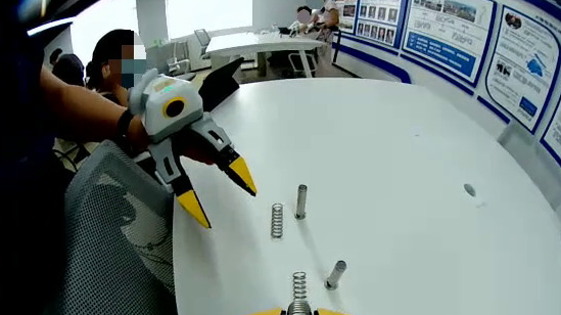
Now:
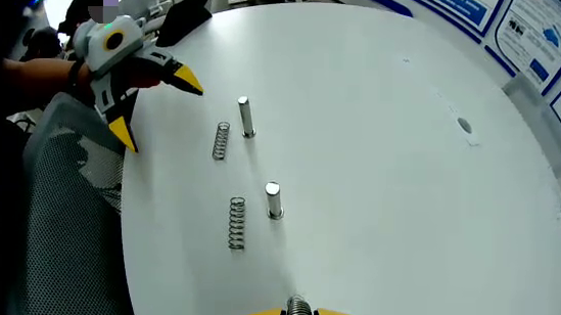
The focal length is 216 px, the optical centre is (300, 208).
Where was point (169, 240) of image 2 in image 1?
[234, 308]
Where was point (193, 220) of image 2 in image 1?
[258, 291]
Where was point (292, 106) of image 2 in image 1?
[333, 190]
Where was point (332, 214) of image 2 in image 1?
[377, 282]
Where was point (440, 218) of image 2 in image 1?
[458, 273]
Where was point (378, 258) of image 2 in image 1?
[414, 312]
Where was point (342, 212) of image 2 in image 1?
[384, 279]
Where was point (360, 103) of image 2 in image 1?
[386, 184]
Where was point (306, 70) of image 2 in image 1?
[337, 153]
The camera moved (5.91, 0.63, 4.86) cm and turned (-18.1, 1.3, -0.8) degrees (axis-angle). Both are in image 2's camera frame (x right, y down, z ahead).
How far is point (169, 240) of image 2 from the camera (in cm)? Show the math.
In image 1: (234, 308)
Lens distortion: too large to triangulate
Depth: about 20.6 cm
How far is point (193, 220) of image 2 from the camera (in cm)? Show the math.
In image 1: (258, 291)
Lens distortion: too large to triangulate
Depth: about 21.6 cm
